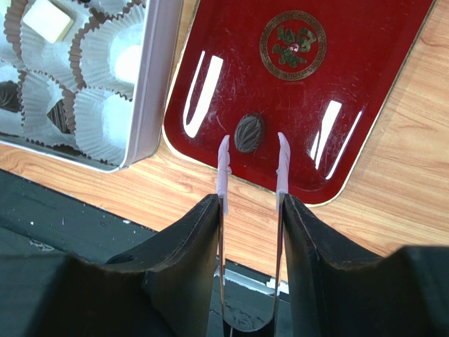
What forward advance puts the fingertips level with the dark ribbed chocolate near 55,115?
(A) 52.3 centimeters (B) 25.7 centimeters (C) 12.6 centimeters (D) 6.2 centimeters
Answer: (C)
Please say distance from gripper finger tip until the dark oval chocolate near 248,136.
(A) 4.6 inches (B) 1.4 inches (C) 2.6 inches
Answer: (A)
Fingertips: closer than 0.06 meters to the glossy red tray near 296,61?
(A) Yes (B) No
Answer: (B)
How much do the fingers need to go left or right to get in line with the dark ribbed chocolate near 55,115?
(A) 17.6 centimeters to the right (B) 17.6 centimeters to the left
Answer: (B)
